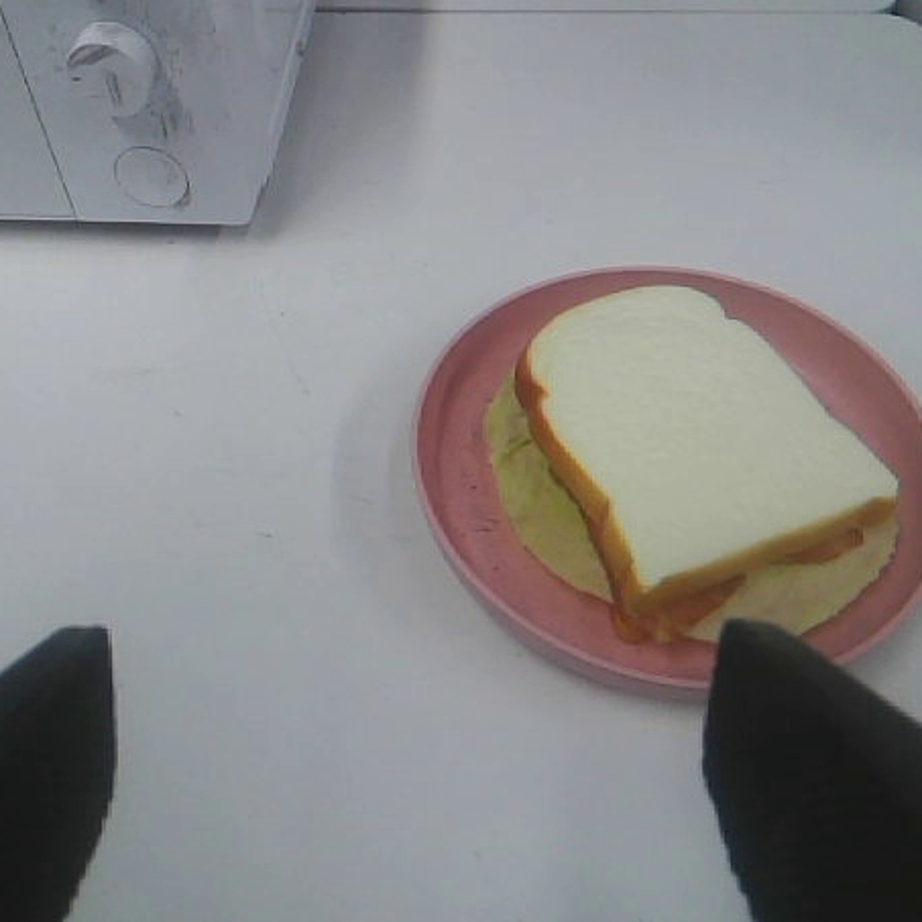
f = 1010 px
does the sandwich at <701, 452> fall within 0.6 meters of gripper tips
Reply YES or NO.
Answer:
YES
